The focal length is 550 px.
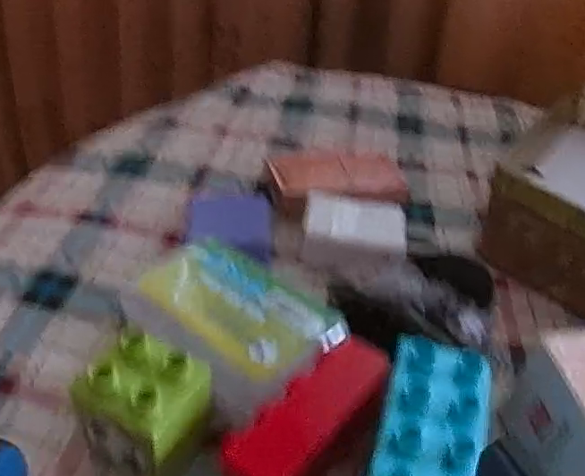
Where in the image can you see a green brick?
(143, 406)

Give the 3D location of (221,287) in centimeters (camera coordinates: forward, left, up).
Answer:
(20.6, 2.7, -1.9)

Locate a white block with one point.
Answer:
[353,229]

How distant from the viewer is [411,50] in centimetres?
58.3

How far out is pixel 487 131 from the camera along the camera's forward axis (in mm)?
393

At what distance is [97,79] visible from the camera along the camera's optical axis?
84.7 cm

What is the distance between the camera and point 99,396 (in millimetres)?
145

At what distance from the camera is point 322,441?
0.150 m

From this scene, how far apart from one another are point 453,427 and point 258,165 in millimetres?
211

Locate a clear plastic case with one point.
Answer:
[235,308]

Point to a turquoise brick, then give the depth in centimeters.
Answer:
(423, 437), 14.0 centimeters

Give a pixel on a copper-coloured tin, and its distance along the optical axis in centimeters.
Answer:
[338,178], 29.4 centimeters

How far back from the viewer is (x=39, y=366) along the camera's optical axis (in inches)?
7.40

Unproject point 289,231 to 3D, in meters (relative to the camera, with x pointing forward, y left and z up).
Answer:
(0.279, 0.002, 0.003)

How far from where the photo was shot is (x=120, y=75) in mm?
808

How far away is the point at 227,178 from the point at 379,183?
3.37 inches

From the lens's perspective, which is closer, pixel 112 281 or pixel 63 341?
pixel 63 341

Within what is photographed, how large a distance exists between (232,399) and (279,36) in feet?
1.770

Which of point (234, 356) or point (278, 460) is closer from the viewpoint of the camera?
point (278, 460)

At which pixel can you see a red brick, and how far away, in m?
(302, 424), 0.153 m

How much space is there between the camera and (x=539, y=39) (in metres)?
0.530

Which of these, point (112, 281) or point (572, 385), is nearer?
point (572, 385)

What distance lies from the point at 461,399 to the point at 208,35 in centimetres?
65.3
